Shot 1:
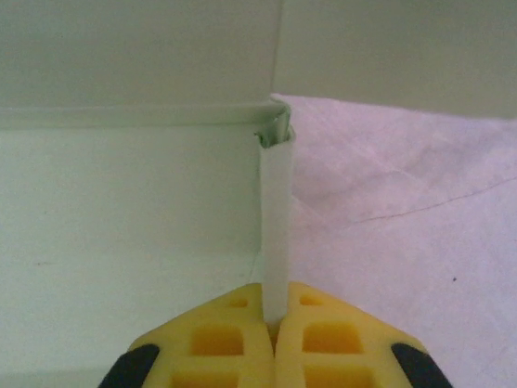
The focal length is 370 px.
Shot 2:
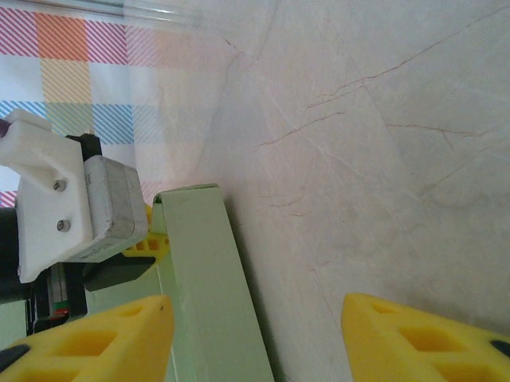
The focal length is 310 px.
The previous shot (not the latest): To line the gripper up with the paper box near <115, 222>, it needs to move 4.6 cm left.
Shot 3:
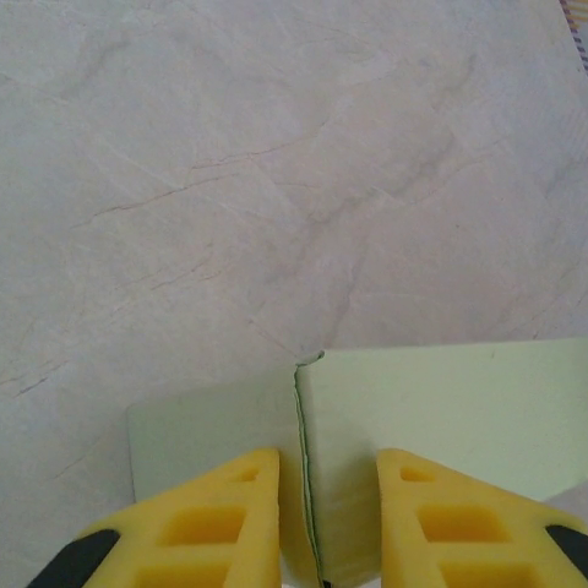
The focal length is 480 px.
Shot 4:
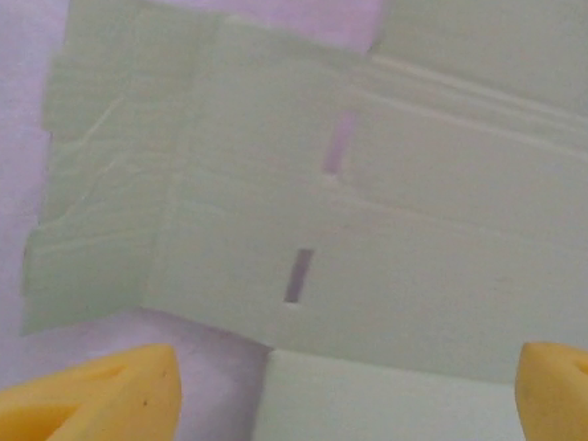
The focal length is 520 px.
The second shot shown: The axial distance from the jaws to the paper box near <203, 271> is 7.5 cm.
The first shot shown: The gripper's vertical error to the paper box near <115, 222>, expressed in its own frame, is 1.1 cm up.
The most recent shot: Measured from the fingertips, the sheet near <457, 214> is 8.4 cm away.
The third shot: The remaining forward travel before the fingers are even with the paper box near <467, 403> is 2.2 cm.
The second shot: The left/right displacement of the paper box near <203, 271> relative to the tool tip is 3.0 cm left.
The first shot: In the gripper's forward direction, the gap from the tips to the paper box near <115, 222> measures 2.0 cm.
